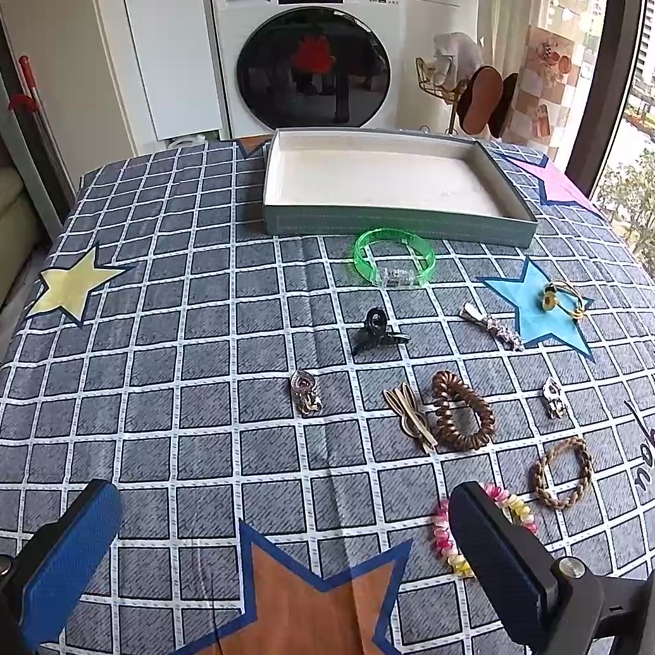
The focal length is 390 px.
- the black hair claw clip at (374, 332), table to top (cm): 1.9
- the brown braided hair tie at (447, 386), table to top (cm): 1.9
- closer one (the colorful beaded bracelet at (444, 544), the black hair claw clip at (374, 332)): colorful beaded bracelet
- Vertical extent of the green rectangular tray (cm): 3.6
